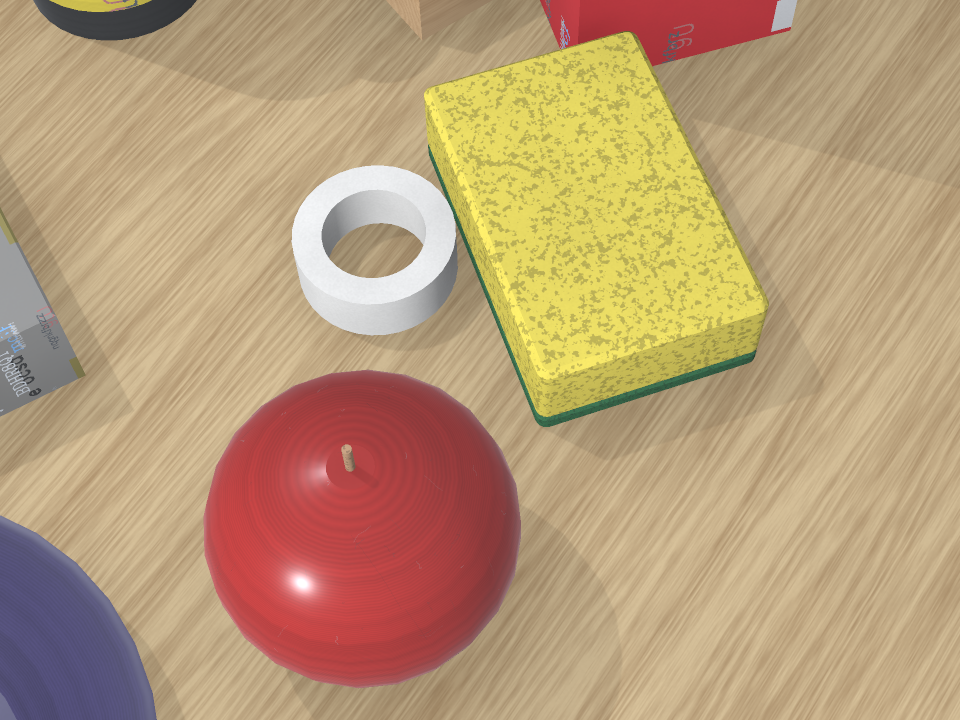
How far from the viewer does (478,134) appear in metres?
0.497

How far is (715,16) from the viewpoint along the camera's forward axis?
0.536 metres

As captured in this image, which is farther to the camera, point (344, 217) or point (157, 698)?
point (344, 217)

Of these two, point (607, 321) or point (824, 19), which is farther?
point (824, 19)

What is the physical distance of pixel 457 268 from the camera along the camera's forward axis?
0.514 m

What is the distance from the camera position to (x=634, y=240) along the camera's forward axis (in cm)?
47.8

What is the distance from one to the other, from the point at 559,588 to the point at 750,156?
0.532 feet

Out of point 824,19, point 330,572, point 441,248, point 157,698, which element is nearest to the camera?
point 330,572

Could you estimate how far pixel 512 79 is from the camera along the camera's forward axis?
0.507 meters

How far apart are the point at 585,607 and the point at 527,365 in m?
0.071

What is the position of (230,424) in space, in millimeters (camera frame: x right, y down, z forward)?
(-75, 19, 490)

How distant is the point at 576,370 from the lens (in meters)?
0.461

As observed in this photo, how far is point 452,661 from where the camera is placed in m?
0.454

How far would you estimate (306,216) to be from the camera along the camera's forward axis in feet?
1.648

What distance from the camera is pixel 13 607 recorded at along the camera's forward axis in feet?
1.482

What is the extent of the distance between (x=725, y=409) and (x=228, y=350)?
15.3 centimetres

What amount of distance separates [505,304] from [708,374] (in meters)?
0.067

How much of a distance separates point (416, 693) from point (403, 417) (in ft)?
0.289

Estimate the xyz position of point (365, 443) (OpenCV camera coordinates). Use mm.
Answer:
(-28, 21, 402)

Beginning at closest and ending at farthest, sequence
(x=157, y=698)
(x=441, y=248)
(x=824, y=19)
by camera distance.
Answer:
(x=157, y=698)
(x=441, y=248)
(x=824, y=19)

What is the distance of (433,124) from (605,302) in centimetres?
8.4

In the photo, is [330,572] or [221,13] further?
[221,13]

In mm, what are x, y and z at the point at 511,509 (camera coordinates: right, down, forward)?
(8, 38, 418)
